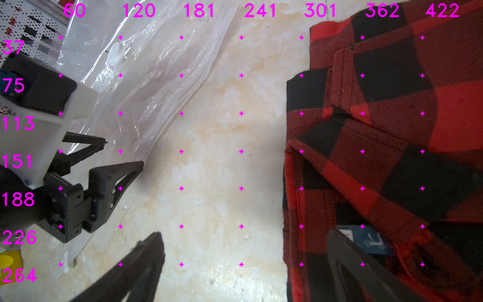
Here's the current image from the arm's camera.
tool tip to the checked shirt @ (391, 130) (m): 0.118
